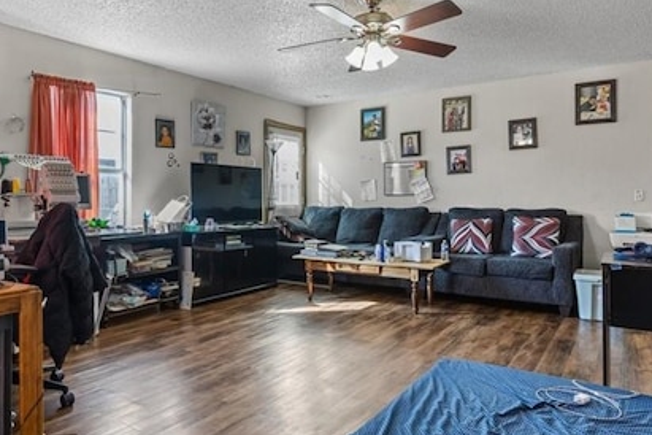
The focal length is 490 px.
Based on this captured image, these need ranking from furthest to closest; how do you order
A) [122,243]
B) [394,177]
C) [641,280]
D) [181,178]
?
1. [394,177]
2. [181,178]
3. [122,243]
4. [641,280]

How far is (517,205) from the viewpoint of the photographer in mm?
5740

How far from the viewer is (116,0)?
320cm

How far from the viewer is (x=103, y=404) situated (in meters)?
2.60

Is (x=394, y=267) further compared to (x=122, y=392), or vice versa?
(x=394, y=267)

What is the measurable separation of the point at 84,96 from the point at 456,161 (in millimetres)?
4159

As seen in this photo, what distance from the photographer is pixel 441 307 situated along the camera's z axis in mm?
4959

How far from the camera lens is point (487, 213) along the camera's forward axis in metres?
5.68

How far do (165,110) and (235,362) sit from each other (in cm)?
296

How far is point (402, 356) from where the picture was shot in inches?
135

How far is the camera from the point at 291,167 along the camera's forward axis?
7097 mm

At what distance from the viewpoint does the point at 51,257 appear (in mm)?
2263

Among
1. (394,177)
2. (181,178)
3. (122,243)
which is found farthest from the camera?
(394,177)

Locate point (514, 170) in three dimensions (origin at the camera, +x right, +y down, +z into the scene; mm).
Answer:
(2147, -542, 5730)

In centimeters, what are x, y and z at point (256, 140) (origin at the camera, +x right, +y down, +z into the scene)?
(-92, -101, 636)

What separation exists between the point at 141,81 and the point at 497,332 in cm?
399

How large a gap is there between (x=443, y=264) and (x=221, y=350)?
2391 millimetres

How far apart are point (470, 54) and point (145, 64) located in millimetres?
3152

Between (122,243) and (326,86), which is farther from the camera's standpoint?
(326,86)

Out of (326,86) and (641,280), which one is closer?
(641,280)

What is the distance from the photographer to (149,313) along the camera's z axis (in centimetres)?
453

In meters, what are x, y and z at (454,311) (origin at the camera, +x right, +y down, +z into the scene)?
(1.21, 0.89, 4.77)

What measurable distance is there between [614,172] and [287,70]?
11.5 feet
